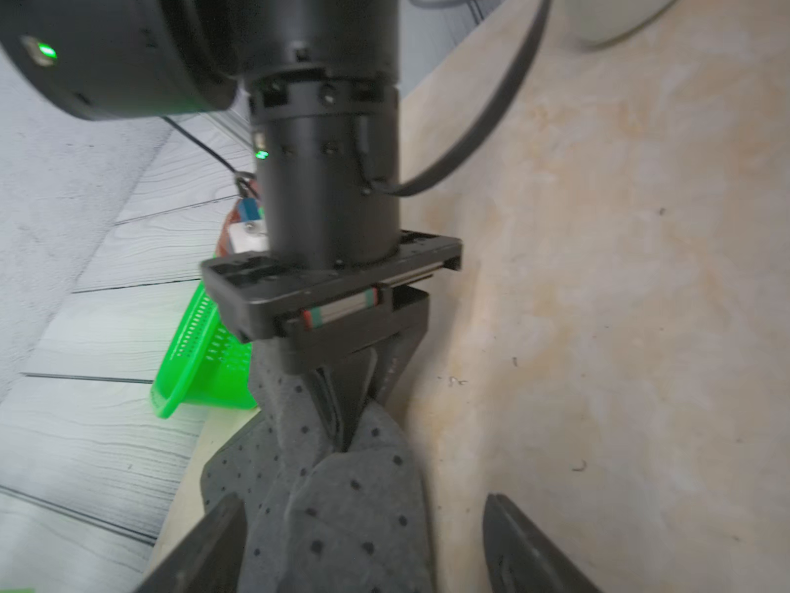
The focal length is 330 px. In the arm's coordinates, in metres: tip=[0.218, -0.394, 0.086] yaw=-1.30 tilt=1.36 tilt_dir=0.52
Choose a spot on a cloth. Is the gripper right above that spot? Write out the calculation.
Cloth: pixel (335, 509)
Spot straight below the gripper: (494, 540)
Offset right in the picture ~ -0.032 m
Offset up in the picture ~ 0.007 m
Picture right, in the arm's axes = (cos(yaw), sin(yaw)) = (cos(-1.30), sin(-1.30)) = (0.267, -0.964)
Picture up, in the arm's axes = (-sin(yaw), cos(yaw)) = (0.964, 0.267)
Move = offset right * picture right + offset up * picture up = -0.032 * (0.267, -0.964) + 0.007 * (0.964, 0.267) = (-0.002, 0.033) m
Goal = tip + move = (0.218, -0.394) + (-0.002, 0.033) = (0.216, -0.361) m
Length of the move = sqrt((-0.002)**2 + 0.033**2) = 0.033 m
Lined up (within 0.02 m)? 0.033 >= 0.02, so no
